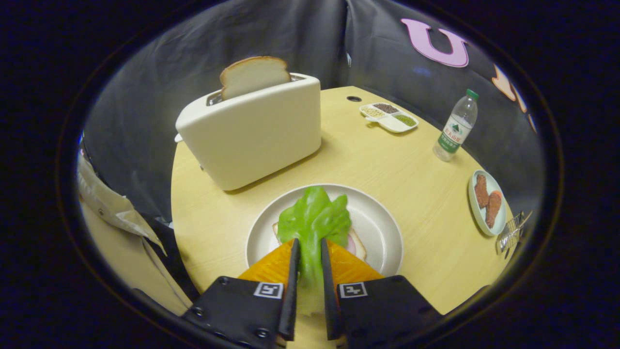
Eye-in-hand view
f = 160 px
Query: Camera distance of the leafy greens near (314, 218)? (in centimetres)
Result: 15.0 cm or so.
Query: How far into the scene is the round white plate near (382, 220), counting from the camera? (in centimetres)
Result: Roughly 20.0 cm.
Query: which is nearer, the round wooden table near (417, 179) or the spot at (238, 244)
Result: Looks like the spot at (238, 244).
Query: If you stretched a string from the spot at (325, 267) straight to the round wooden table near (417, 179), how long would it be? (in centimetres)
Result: Just about 27.5 cm.
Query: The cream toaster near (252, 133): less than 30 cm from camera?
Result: Yes.
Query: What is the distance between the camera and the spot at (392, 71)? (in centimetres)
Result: Approximately 44.2 cm.
